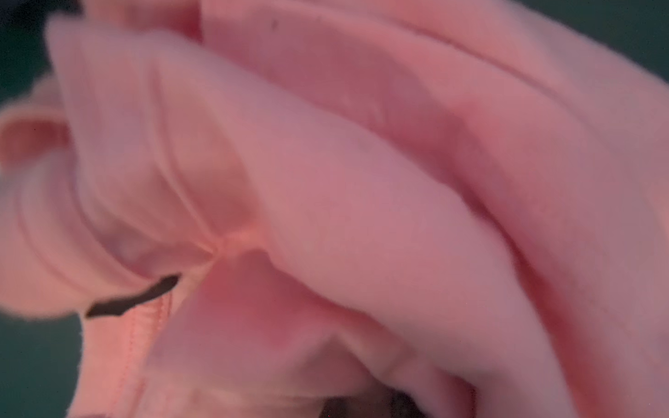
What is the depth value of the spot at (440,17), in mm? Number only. 73
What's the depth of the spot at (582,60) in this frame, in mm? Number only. 73
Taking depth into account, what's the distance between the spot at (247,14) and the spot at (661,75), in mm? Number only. 108
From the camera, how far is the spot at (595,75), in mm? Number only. 72
